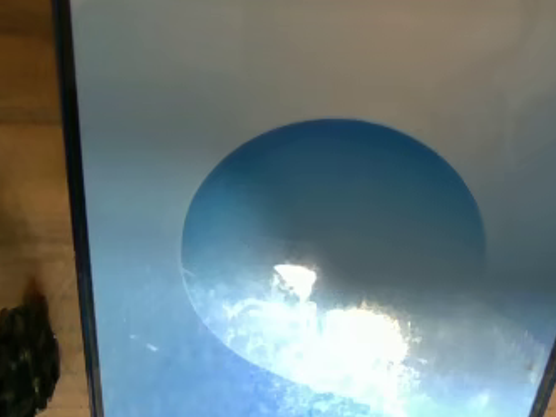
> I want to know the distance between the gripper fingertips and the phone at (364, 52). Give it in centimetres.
Approx. 5.5 cm
